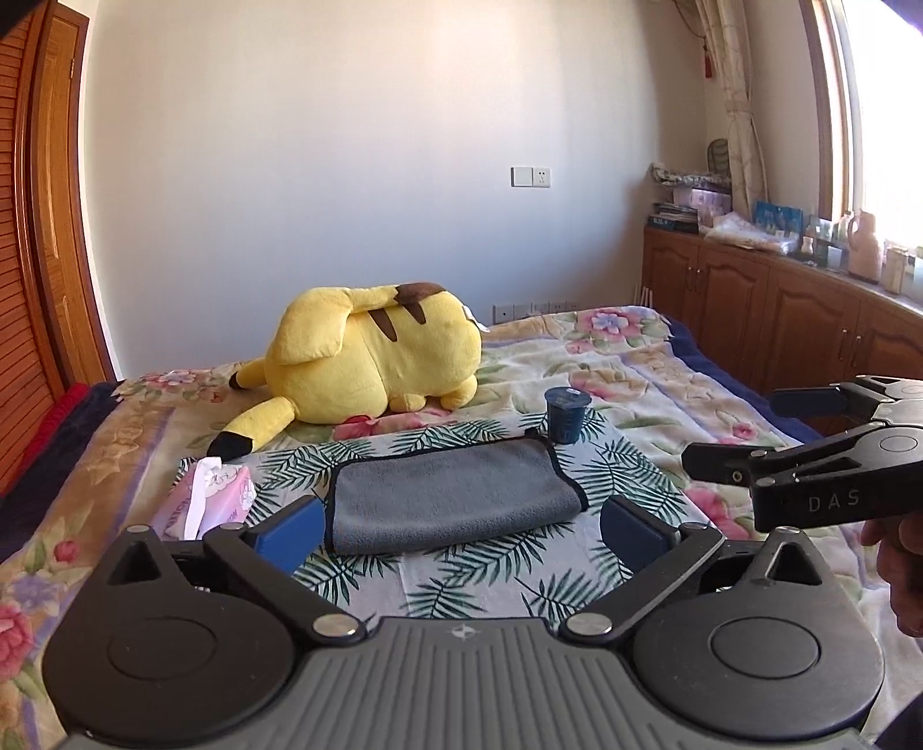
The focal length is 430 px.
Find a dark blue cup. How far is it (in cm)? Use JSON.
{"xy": [566, 413], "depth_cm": 58.9}
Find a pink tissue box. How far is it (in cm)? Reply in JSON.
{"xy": [211, 499], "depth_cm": 41.4}
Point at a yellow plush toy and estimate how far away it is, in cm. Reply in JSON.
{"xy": [375, 363], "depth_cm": 70.6}
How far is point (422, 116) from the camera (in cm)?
138.2
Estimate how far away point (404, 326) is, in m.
0.715
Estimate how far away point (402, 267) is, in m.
1.640
